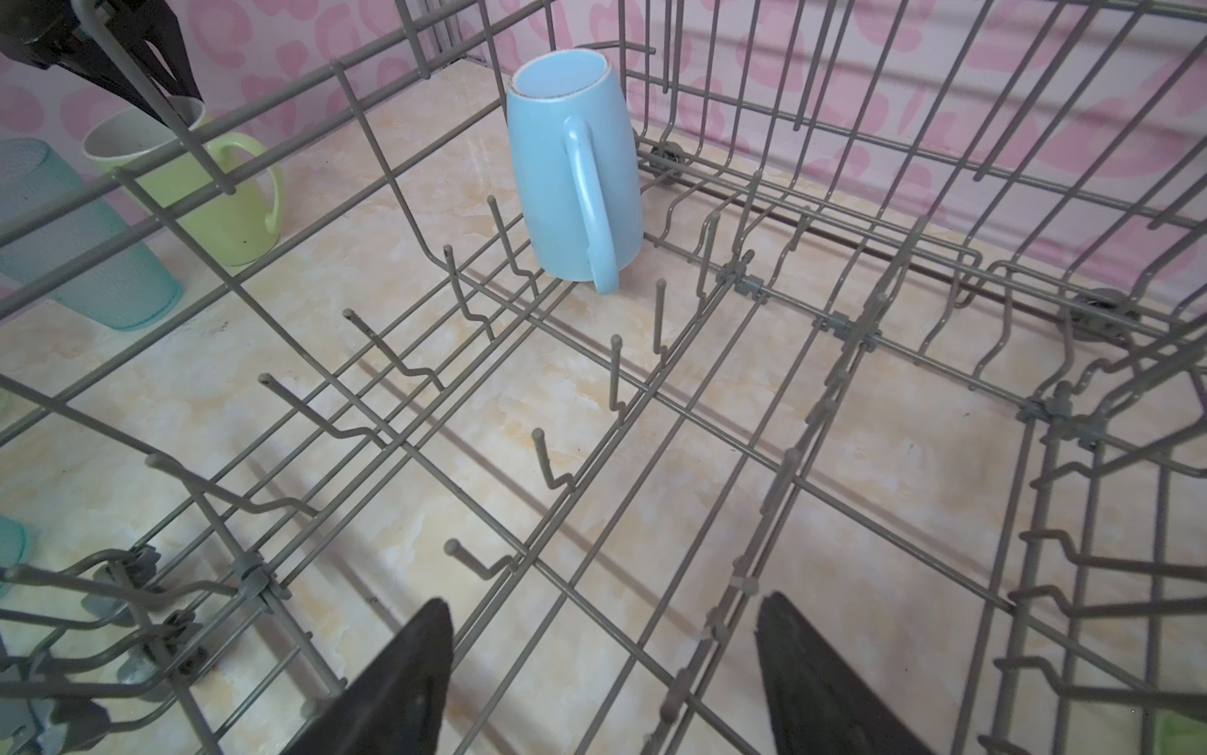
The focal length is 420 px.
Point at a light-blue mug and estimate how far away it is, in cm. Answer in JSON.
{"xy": [567, 114], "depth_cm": 21.7}
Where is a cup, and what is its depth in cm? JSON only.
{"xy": [253, 224], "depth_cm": 37.2}
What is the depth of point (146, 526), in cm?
26.4
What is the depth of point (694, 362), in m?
0.298
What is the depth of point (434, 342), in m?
0.321
